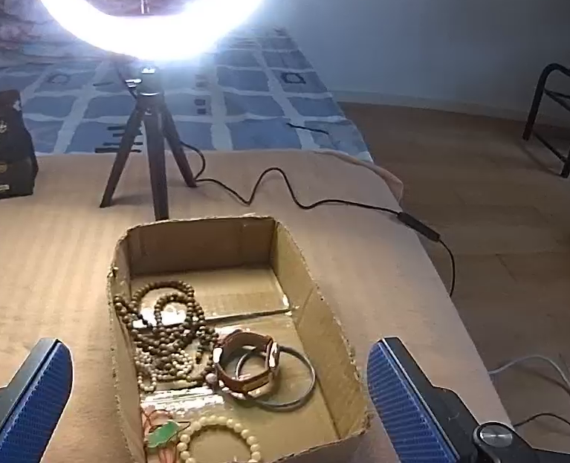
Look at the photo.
The picture puts the surface at (460, 154) at a depth of 160.0 cm.
Looking through the camera, the surface at (397, 165) is about 147.5 cm away.
Of the two, the surface at (140, 328) and the surface at (204, 88), the one nearest the camera is the surface at (140, 328).
Looking through the camera, the surface at (1, 6) is about 94.6 cm away.
Of the surface at (265, 343) and the surface at (163, 101), the camera is closer to the surface at (265, 343).
